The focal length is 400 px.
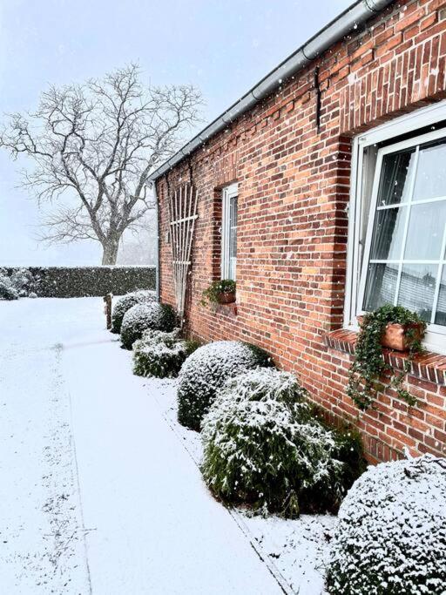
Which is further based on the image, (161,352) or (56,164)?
(56,164)

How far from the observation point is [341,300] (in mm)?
3363

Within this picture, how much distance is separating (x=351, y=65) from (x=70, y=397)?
468cm

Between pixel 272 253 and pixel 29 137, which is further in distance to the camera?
pixel 29 137

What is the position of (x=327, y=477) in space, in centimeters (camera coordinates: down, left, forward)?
(125, -72, 278)

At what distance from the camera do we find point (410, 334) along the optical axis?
2.60 metres

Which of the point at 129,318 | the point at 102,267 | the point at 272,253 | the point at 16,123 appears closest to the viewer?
the point at 272,253

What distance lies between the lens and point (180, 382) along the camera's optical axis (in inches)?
170

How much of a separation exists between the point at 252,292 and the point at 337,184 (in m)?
1.83

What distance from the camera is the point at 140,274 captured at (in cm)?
2077

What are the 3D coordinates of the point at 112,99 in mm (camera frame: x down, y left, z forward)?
(-12336, 6875, 25062)

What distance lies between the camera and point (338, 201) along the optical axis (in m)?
3.29

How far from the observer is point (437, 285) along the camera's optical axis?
2643 millimetres

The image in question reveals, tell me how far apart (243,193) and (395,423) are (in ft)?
10.5

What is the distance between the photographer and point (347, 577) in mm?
1821

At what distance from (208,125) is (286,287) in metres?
2.81

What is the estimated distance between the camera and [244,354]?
167 inches

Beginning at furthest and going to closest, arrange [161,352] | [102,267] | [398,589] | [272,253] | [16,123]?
1. [16,123]
2. [102,267]
3. [161,352]
4. [272,253]
5. [398,589]

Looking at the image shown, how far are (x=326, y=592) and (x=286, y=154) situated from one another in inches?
138

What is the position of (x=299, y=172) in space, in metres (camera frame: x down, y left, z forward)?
(-1.17, -0.71, 3.76)

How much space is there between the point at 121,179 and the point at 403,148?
81.3ft

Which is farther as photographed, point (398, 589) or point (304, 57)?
point (304, 57)

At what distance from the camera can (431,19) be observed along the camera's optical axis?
2.38m
